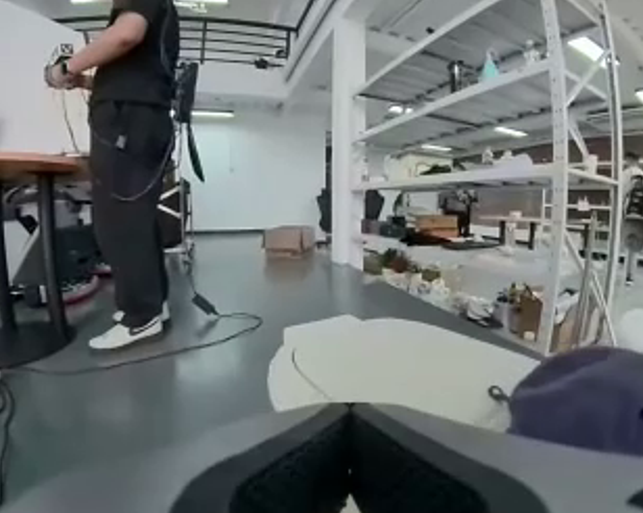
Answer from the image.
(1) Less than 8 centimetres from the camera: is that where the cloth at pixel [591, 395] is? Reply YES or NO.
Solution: NO.
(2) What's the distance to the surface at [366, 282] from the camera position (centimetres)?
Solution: 224.3 centimetres.
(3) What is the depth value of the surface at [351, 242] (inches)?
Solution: 111.7 inches.
